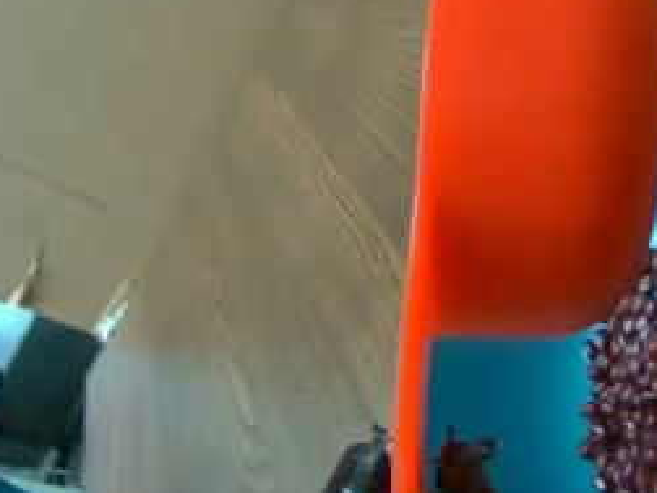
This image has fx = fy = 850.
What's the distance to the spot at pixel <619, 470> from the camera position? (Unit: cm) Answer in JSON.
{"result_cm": 24.3}
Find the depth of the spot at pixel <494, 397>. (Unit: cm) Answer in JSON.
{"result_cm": 26.6}
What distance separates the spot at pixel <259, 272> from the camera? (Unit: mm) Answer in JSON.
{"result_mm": 703}
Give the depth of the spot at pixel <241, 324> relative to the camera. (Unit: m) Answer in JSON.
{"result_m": 0.689}
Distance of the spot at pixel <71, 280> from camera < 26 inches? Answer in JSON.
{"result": false}
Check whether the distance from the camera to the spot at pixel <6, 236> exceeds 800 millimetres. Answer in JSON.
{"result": true}
